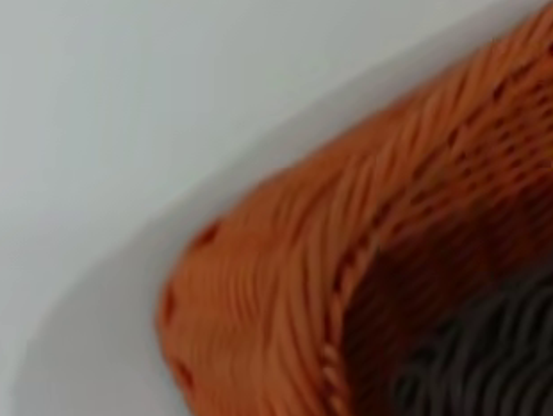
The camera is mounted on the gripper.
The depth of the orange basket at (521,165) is 38 cm.
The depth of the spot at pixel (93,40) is 27 cm.
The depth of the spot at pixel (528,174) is 38 cm.
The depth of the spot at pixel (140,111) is 28 cm.
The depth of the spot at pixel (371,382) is 34 cm.
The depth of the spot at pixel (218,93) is 30 cm.
